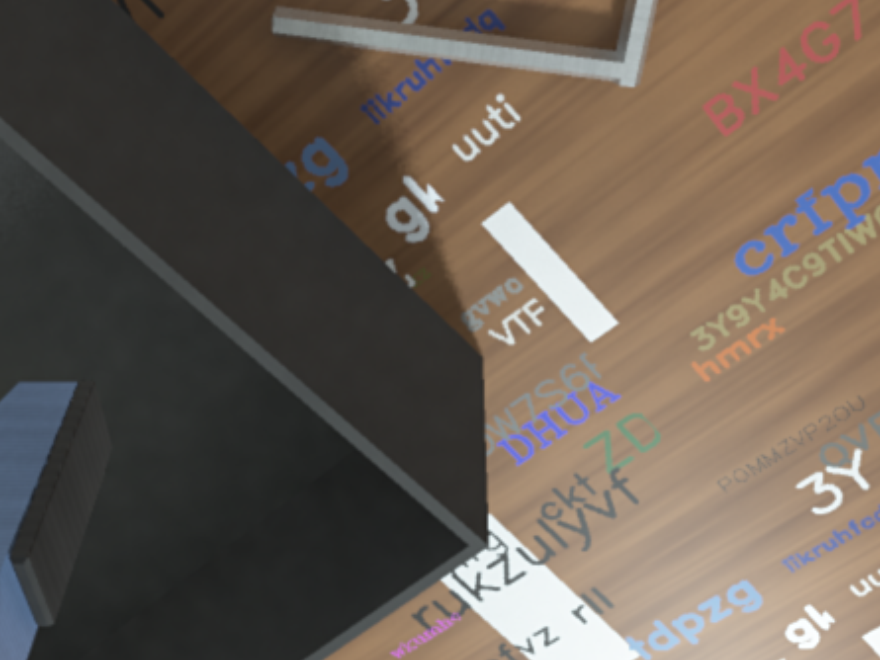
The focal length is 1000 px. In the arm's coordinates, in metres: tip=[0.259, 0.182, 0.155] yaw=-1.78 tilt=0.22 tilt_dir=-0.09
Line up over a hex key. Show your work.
Hex key: at (501, 46)
Where the gripper would land: (501, 150)
Error right in the image ≈ -0.001 m
Error up in the image ≈ 0.024 m
Image right, in the arm's axes = (cos(yaw), sin(yaw)) = (cos(-1.78), sin(-1.78)) = (-0.208, -0.978)
Image up, in the arm's axes = (-sin(yaw), cos(yaw)) = (0.978, -0.208)
Move = error right * image right + error up * image up = -0.001 * (-0.208, -0.978) + 0.024 * (0.978, -0.208) = (0.024, -0.004) m
Target = tip + move = (0.259, 0.182) + (0.024, -0.004) = (0.283, 0.178) m
Length of the move = sqrt(0.024^2 + (-0.004)^2) = 0.024 m
Lined up to begin with (within 0.02 m)? 0.024 >= 0.02, so no
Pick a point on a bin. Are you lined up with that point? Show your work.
Bin: at (34, 289)
Where the gripper would land: (501, 150)
Error right in the image ≈ -0.108 m
Error up in the image ≈ -0.036 m
Image right, in the arm's axes = (cos(yaw), sin(yaw)) = (cos(-1.78), sin(-1.78)) = (-0.208, -0.978)
Image up, in the arm's axes = (-sin(yaw), cos(yaw)) = (0.978, -0.208)
Move = error right * image right + error up * image up = -0.108 * (-0.208, -0.978) + (-0.036) * (0.978, -0.208) = (-0.013, 0.113) m
Target = tip + move = (0.259, 0.182) + (-0.013, 0.113) = (0.246, 0.295) m
Length of the move = sqrt((-0.013)^2 + 0.113^2) = 0.114 m
Lined up (within 0.02 m)? 0.114 >= 0.02, so no
